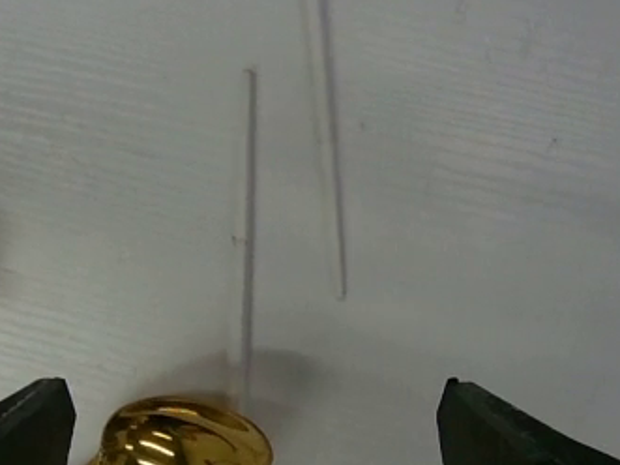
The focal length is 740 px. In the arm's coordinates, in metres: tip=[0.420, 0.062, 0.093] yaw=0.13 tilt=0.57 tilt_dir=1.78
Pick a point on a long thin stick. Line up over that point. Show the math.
Long thin stick: at (324, 62)
Spot straight below the gripper: (268, 279)
Error right in the picture ≈ 0.016 m
Error up in the picture ≈ 0.064 m
Picture right, in the arm's axes = (cos(yaw), sin(yaw)) = (cos(0.13), sin(0.13)) = (0.992, 0.130)
Picture up, in the arm's axes = (-sin(yaw), cos(yaw)) = (-0.130, 0.992)
Move = error right × picture right + error up × picture up = 0.016 × (0.992, 0.130) + 0.064 × (-0.130, 0.992) = (0.008, 0.066) m
Target = tip + move = (0.420, 0.062) + (0.008, 0.066) = (0.428, 0.128) m
Length of the move = √(0.008² + 0.066²) = 0.066 m
Already lined up (within 0.02 m)? 0.066 ≥ 0.02, so no
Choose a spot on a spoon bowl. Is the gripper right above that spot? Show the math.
Spoon bowl: at (184, 450)
Spot straight below the gripper: (268, 279)
Error right in the picture ≈ -0.025 m
Error up in the picture ≈ -0.049 m
Picture right, in the arm's axes = (cos(yaw), sin(yaw)) = (cos(0.13), sin(0.13)) = (0.992, 0.130)
Picture up, in the arm's axes = (-sin(yaw), cos(yaw)) = (-0.130, 0.992)
Move = error right × picture right + error up × picture up = -0.025 × (0.992, 0.130) + (-0.049) × (-0.130, 0.992) = (-0.018, -0.052) m
Target = tip + move = (0.420, 0.062) + (-0.018, -0.052) = (0.402, 0.010) m
Length of the move = √((-0.018)² + (-0.052)²) = 0.055 m
Lined up (within 0.02 m)? 0.055 ≥ 0.02, so no
